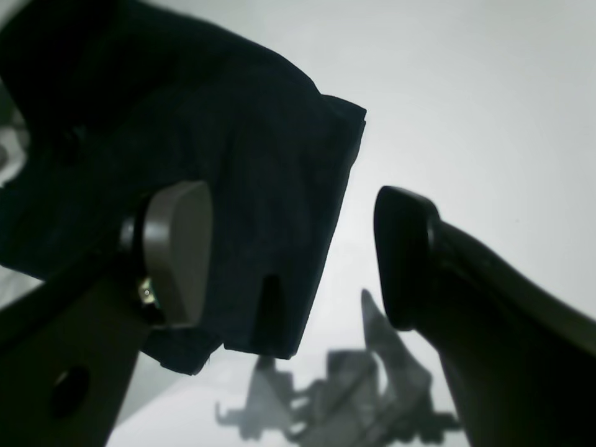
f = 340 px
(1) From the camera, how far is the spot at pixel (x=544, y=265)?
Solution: 0.286m
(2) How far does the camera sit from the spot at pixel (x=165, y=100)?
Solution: 0.305m
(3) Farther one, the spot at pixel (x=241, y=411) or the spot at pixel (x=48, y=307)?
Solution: the spot at pixel (x=241, y=411)
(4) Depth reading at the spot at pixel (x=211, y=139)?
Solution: 0.276m
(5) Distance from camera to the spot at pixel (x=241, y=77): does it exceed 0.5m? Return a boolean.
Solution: false
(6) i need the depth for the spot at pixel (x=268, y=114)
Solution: 0.298m
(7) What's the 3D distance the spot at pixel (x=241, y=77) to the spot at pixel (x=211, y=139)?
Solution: 0.083m
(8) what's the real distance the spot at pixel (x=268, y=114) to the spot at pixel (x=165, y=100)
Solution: 0.096m
